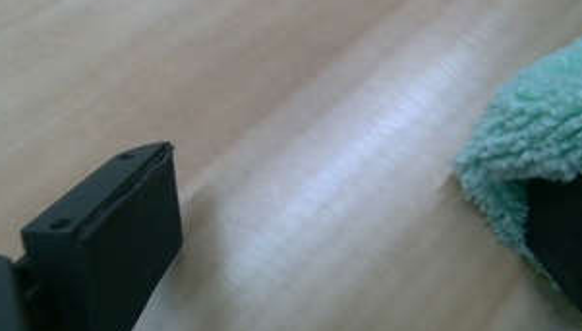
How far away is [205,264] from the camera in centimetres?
10.3

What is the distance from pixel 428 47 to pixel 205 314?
0.311ft

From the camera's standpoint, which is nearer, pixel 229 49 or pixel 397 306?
pixel 397 306

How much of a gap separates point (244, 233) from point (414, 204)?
43 mm

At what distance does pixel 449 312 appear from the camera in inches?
3.68

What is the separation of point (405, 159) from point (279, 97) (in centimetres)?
3.9

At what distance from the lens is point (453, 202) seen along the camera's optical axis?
10.3cm

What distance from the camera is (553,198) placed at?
0.260 ft

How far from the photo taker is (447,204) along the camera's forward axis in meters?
0.103

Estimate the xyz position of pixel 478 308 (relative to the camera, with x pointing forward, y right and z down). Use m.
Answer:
(0.093, 0.043, 0.033)

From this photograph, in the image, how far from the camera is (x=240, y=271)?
4.00 inches

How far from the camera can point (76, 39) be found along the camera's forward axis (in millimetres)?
134

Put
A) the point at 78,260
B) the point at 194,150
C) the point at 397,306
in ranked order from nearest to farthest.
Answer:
the point at 78,260 < the point at 397,306 < the point at 194,150

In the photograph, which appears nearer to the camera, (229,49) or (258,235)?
(258,235)

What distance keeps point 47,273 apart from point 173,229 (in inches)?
1.14

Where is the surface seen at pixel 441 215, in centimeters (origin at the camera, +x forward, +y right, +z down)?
(10.2, 3.8, 1.3)

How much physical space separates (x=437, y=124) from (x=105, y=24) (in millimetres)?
106

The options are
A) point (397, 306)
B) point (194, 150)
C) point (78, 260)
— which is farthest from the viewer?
point (194, 150)

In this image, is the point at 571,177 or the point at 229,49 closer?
the point at 571,177

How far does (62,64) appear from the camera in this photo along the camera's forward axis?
0.131 meters

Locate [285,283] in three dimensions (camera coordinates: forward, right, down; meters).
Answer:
(0.100, -0.001, 0.028)

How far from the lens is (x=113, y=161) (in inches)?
3.35

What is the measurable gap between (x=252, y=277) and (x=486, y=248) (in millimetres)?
57
